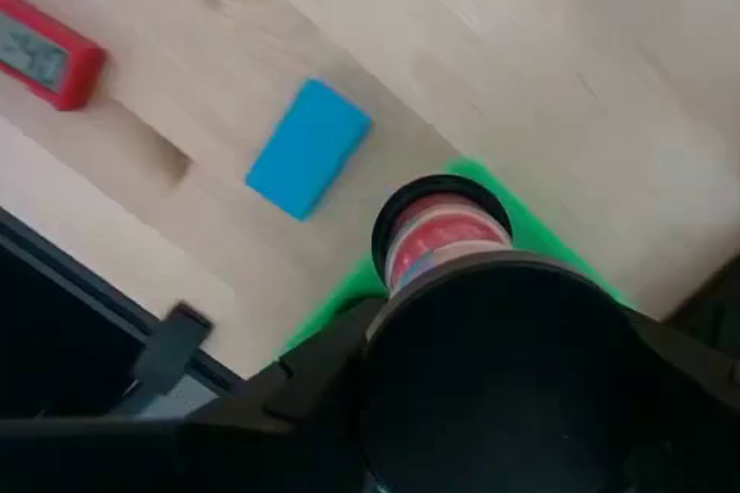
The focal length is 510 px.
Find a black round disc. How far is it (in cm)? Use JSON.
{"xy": [501, 339], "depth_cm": 7.6}
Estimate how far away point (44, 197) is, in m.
0.28
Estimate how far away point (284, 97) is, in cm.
26.0
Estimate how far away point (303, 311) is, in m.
0.30
